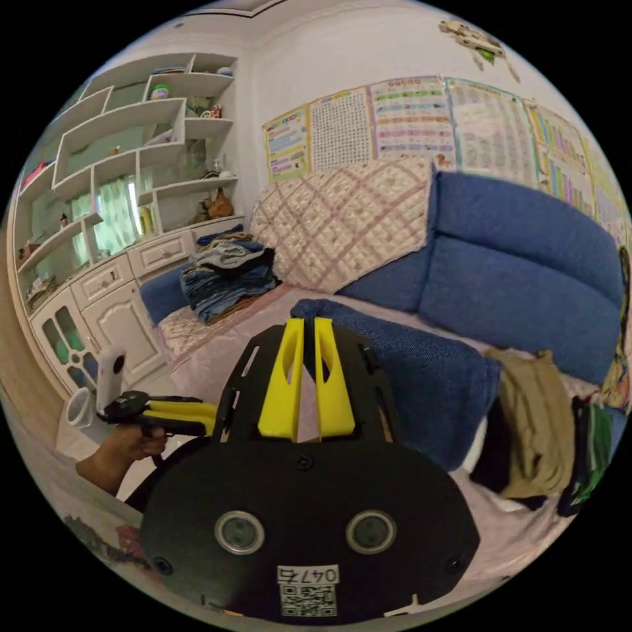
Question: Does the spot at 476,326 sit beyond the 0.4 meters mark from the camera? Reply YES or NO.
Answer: YES

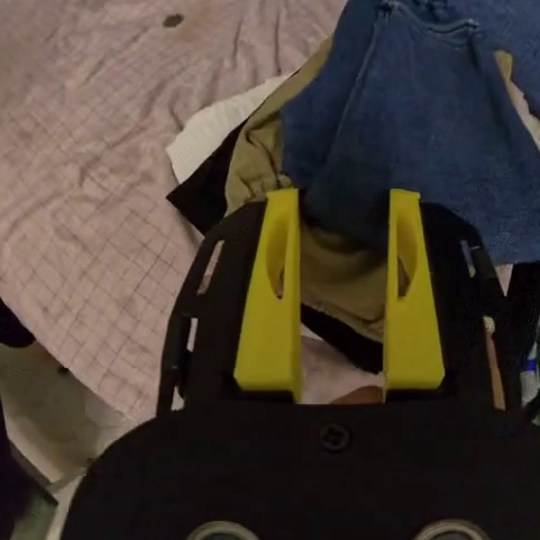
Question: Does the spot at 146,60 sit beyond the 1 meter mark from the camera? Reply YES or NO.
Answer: NO

